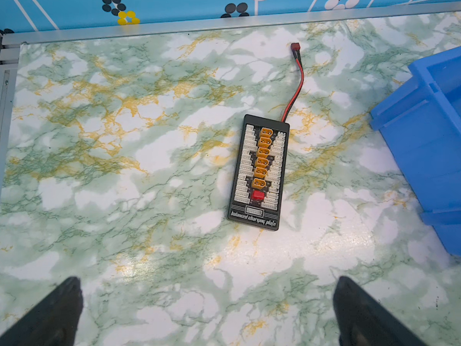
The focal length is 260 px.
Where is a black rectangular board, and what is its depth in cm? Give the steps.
Pixel: (253, 212)
Opposite edges: (252, 225), (268, 119)
Span in pixels = sqrt((268 - 252)^2 + (225 - 119)^2) = 107 px
Real span: about 14.1 cm
Distance = focal length * real span / span in pixels = 260 * 14.1 / 107 = 34.3 cm
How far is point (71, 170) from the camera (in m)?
0.357
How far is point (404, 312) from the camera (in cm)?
32.4
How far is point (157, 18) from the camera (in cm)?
45.6
